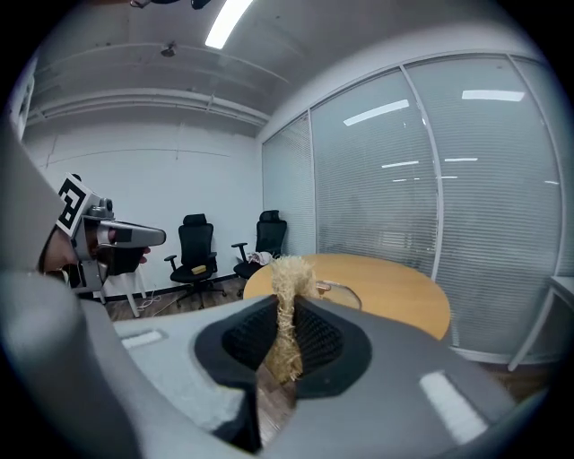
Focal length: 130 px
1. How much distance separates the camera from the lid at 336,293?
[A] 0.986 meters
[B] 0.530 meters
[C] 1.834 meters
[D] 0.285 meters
B
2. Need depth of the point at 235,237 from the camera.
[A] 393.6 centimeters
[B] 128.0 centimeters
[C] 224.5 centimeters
C
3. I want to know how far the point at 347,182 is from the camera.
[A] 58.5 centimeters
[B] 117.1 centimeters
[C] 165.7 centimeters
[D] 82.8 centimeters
B
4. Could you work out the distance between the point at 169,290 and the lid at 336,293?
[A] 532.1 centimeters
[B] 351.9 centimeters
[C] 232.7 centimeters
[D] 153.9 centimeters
C
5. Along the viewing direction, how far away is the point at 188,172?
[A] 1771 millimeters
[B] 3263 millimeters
A
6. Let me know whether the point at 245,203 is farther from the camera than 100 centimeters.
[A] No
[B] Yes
B
